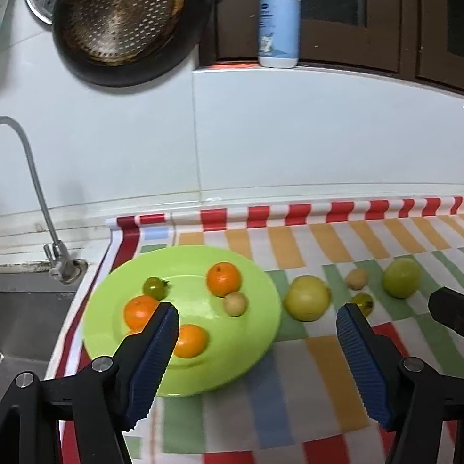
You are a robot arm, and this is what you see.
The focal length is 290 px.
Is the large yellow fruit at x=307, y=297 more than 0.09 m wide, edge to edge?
no
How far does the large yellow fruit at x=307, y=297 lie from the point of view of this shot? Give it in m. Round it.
0.29
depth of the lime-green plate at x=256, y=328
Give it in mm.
283
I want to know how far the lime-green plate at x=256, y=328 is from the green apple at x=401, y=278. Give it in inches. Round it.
7
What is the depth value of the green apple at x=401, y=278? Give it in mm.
317
